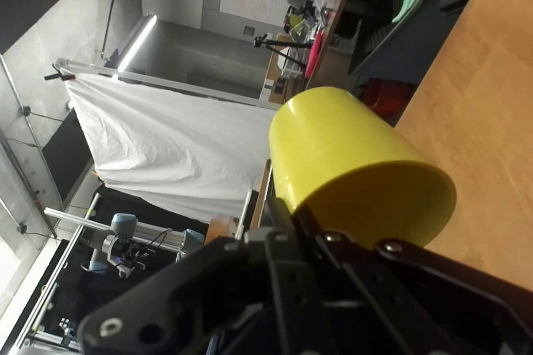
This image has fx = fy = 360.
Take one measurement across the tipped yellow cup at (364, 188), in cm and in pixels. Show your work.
True span ≈ 10.2 cm
Edge pixels: (275, 116), (430, 241)
Apparent span = √((430 − 275)² + (241 − 116)²) = 199 px
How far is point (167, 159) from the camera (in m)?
2.474
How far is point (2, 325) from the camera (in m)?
5.343
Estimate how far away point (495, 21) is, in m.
0.474
